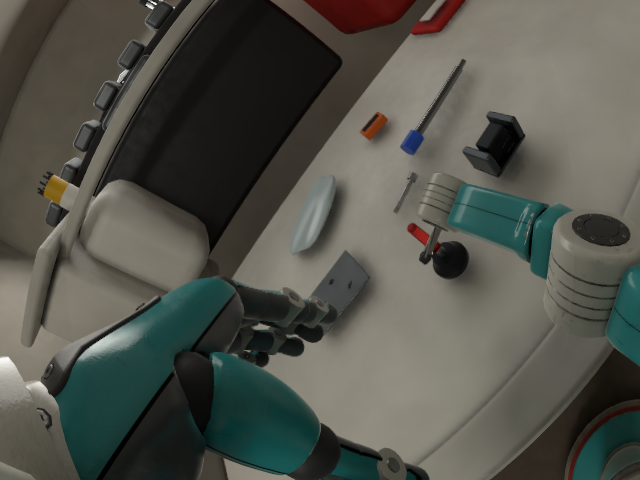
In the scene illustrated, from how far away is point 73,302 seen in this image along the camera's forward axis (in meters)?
1.081

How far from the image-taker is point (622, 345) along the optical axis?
0.478 feet

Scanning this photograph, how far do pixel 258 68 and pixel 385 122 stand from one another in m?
0.806

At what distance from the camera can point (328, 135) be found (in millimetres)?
2840

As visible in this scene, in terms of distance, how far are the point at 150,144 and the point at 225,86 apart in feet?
1.475

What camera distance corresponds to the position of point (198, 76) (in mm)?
1294

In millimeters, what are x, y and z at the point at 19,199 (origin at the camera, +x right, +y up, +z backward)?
(-2685, 362, -1996)

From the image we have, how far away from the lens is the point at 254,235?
3.021 metres

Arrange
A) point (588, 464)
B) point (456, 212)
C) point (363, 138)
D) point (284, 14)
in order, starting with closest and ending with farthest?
point (456, 212) < point (588, 464) < point (363, 138) < point (284, 14)

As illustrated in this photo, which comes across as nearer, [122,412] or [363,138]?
[122,412]

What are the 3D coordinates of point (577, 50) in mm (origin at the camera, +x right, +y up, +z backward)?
(595, 438, -488)

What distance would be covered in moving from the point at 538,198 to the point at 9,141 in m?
3.383

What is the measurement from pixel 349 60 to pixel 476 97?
2.254 metres

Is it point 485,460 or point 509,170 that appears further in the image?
point 509,170

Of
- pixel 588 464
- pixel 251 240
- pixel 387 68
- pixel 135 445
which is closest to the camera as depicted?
pixel 135 445

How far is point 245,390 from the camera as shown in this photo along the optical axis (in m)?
0.052

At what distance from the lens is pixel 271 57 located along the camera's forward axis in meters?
1.370

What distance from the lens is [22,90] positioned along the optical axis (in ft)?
5.410

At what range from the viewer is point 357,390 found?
0.607 m

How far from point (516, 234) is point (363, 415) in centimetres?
47.4

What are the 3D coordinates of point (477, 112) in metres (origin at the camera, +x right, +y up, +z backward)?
(0.382, 0.309, -0.680)

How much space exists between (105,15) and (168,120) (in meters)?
1.571

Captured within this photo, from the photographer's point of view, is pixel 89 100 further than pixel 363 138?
Yes
